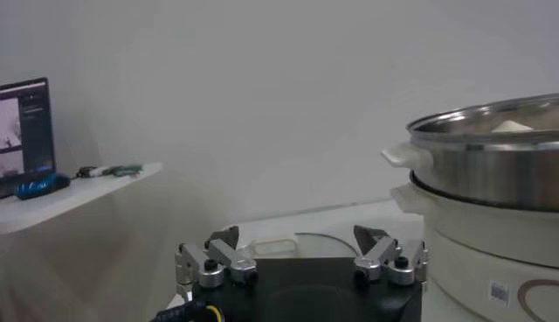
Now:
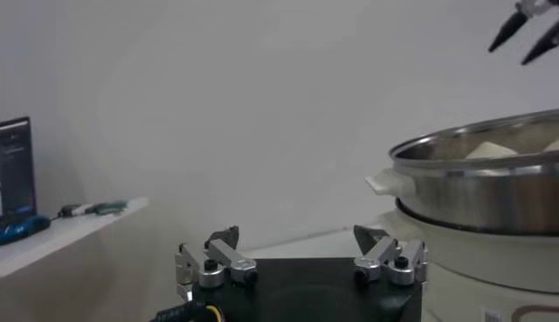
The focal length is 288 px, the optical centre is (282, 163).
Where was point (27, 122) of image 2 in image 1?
[45, 83]
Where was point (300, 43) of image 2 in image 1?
[320, 11]
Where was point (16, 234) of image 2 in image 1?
[39, 189]
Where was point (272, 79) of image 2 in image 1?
[289, 48]
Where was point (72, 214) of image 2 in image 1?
[90, 175]
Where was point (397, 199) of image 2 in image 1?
[412, 173]
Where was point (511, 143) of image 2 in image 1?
[534, 123]
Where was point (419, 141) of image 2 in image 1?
[439, 117]
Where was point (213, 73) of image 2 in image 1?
[229, 39]
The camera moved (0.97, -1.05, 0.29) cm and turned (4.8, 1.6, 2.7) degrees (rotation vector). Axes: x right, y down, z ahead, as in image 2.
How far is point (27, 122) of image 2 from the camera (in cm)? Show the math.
Match in image 1: (45, 83)
Lens distortion: small
Corrected for the turn = (45, 83) rotated by (-4.8, -1.6, -2.7) degrees = (33, 118)
Shift in x = 33 - 27 = 6 px, too small to triangulate
Depth ≈ 65.9 cm
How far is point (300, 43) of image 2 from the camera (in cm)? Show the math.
Match in image 1: (320, 11)
Lens distortion: small
Corrected for the turn = (320, 11) rotated by (-4.8, -1.6, -2.7) degrees = (304, 40)
Shift in x = 304 - 300 = 4 px, too small to triangulate
Depth ≈ 68.2 cm
